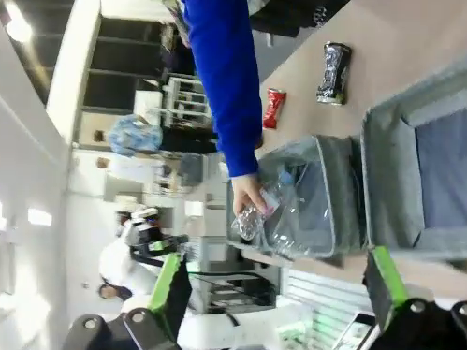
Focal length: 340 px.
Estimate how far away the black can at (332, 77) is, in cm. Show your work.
Real span ≈ 12.5 cm
Edge pixels: (330, 103), (337, 43)
Span in pixels = √((337 - 330)² + (103 - 43)²) = 60 px
Depth = focal length × real span / span in pixels = 340 × 12.5 / 60 = 70.8 cm
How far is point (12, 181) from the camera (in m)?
2.768
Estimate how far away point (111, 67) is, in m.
5.384
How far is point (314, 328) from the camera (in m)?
0.951
